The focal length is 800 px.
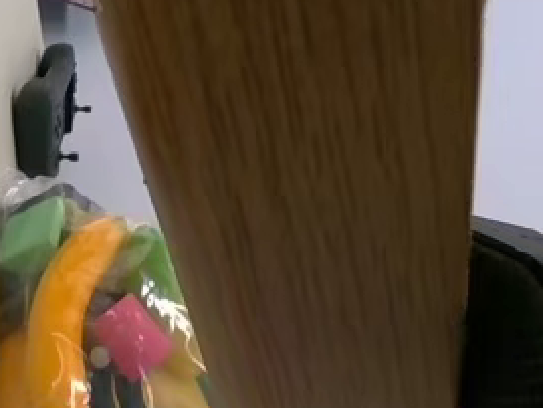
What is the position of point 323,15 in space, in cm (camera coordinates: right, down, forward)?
(0.4, -1.6, 6.9)

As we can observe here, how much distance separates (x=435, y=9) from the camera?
0.07m

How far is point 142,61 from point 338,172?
2.2 centimetres

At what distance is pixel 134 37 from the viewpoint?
0.227 ft

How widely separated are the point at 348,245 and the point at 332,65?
21 mm

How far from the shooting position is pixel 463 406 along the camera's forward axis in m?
0.10

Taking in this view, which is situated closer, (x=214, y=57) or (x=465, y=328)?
(x=214, y=57)

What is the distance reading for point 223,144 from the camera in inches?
3.03

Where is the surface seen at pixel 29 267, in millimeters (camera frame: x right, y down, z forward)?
(-148, 40, 477)

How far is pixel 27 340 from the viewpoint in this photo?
0.45 m

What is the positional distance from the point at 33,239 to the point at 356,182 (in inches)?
17.20

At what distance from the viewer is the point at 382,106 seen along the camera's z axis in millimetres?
75

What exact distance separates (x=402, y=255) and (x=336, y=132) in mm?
17

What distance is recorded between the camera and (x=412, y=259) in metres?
0.09

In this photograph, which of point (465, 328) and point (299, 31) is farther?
point (465, 328)

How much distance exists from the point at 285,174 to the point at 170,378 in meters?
0.42

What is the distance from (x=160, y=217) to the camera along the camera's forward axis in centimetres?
8.4

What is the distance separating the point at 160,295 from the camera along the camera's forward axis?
0.48 m

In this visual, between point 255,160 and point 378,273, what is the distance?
0.065 feet

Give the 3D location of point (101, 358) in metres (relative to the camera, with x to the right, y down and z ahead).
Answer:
(-0.099, 0.091, 0.463)
